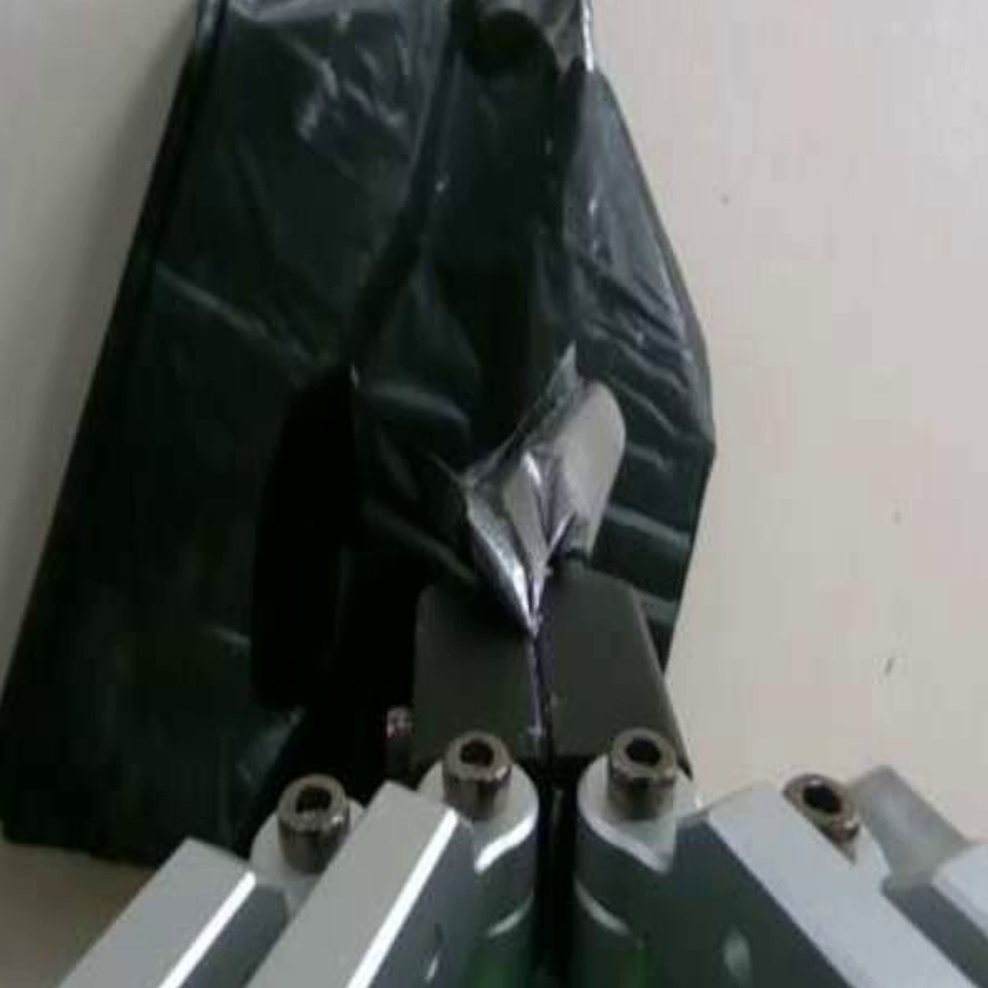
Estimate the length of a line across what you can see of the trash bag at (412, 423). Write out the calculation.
Physical size ≈ 29.8 cm
Endpoints: (106, 336), (698, 504)
Apparent size = √((698 - 106)² + (504 - 336)²) = 615 px
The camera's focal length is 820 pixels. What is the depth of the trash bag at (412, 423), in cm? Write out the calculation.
Depth = focal length × physical size / apparent size = 820 × 29.8 / 615 = 39.7 cm
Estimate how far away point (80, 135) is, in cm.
35.0
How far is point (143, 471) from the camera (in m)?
0.32
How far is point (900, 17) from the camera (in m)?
0.53
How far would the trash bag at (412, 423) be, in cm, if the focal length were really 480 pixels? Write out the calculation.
Depth = focal length × physical size / apparent size = 480 × 29.8 / 615 = 23.3 cm
